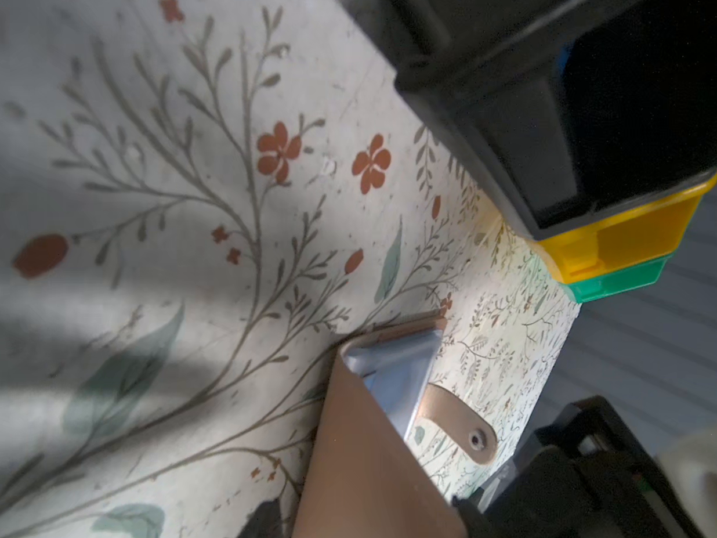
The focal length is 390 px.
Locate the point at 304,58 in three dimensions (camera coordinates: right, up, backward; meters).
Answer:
(-0.012, 0.044, -0.092)

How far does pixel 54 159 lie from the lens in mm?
63

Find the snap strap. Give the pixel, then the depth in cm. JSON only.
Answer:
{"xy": [460, 422], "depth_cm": 20.2}

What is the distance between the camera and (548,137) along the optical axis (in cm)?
10.7

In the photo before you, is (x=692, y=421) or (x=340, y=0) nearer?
(x=340, y=0)

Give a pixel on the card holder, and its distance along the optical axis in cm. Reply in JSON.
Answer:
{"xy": [366, 494], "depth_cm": 10.9}

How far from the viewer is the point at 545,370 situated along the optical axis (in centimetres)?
59.5

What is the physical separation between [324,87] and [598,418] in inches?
5.25

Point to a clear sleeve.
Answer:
[399,374]

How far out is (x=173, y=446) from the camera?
0.325ft

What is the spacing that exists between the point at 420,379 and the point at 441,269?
1.96 inches

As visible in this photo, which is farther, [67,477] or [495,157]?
[495,157]

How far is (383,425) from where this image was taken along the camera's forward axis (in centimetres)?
10.7

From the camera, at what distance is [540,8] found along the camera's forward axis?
66 mm

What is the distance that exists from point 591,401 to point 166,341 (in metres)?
0.140

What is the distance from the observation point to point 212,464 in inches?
4.42

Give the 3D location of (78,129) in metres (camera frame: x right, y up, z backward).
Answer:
(-0.045, 0.020, -0.064)

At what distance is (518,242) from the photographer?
26.5 cm

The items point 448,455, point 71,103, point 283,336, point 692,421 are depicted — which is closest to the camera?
point 71,103

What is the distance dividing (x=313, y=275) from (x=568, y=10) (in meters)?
0.082
